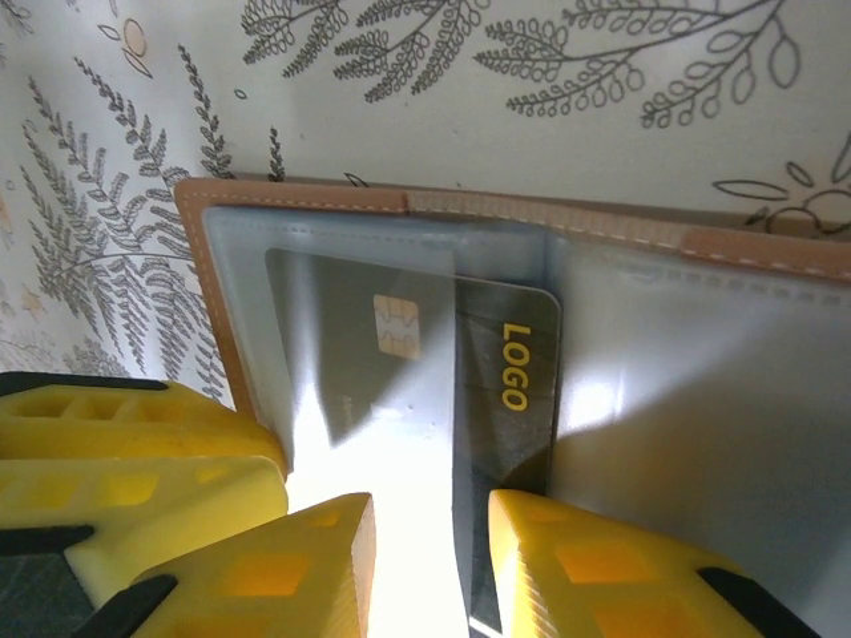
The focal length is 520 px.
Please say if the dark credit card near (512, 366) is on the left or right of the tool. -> right
